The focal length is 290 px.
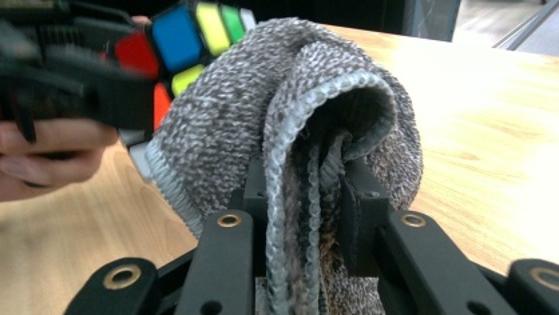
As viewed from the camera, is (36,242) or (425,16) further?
(425,16)

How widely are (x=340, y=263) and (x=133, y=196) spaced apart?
0.787ft

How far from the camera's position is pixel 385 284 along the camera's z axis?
6.8 centimetres

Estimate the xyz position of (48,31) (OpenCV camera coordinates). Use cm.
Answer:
(-11.7, -6.4, 14.7)

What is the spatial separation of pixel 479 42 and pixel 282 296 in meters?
2.470

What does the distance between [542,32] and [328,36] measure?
239.7cm

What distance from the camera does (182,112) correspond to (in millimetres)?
86

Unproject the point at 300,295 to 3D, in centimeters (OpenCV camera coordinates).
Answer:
(0.5, 3.6, 7.5)

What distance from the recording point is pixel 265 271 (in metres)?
0.075

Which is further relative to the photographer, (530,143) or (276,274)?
(530,143)

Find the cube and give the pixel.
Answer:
(191, 31)

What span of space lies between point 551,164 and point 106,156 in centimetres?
42.9

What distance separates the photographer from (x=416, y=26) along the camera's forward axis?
5.287ft

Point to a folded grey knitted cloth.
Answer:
(298, 124)

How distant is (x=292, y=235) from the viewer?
0.248ft

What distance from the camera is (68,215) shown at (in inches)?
10.53

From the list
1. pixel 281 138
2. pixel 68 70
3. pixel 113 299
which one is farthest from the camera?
pixel 68 70

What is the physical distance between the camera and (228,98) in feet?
0.286

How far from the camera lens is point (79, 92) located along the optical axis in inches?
3.92
